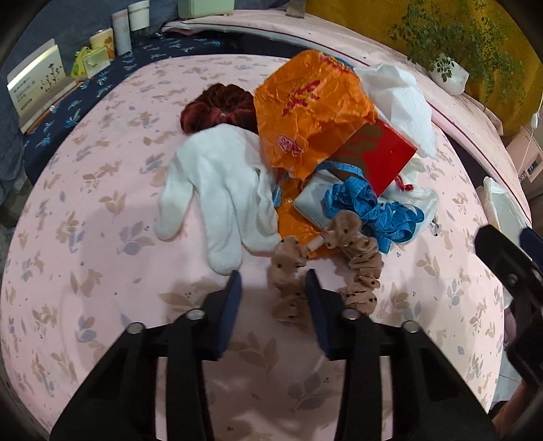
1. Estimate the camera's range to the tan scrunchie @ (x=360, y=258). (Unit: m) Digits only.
0.118
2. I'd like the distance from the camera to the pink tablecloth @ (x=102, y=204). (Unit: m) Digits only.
0.139
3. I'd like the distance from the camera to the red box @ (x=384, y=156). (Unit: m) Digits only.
0.124
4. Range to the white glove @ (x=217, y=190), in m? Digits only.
0.139
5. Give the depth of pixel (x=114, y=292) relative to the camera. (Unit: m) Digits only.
0.109
